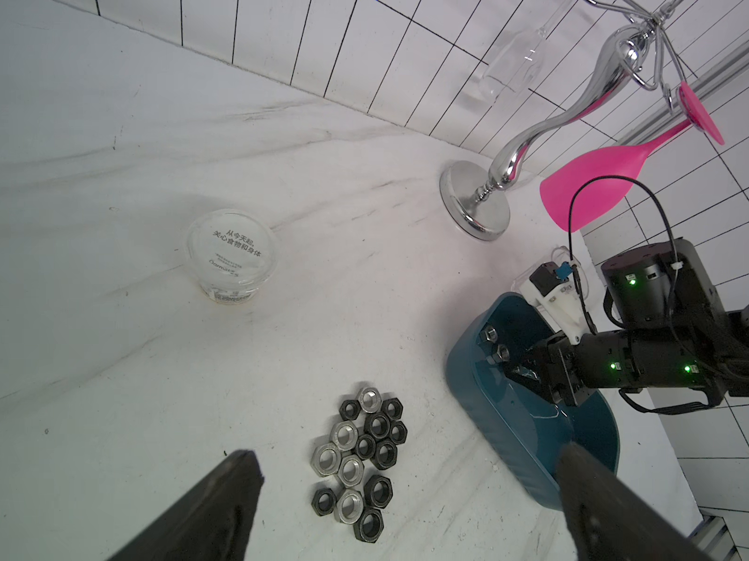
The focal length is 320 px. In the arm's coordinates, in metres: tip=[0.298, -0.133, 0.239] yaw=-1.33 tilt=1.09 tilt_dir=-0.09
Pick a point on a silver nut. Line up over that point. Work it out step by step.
Silver nut: at (325, 458)
Spot straight below the gripper: (258, 470)
Offset right in the image ≈ 0.056 m
Offset up in the image ≈ 0.009 m
Image right, in the arm's axes = (cos(yaw), sin(yaw)) = (cos(-1.33), sin(-1.33)) = (0.238, -0.971)
Image up, in the arm's axes = (-sin(yaw), cos(yaw)) = (0.971, 0.238)
Move = offset right · image right + offset up · image up = 0.056 · (0.238, -0.971) + 0.009 · (0.971, 0.238) = (0.022, -0.052) m
New position = tip + move = (0.298, -0.133) + (0.022, -0.052) = (0.320, -0.185) m
Length of the move = √(0.022² + (-0.052)²) = 0.056 m
Lined up to begin with (within 0.02 m)? 0.056 ≥ 0.02, so no
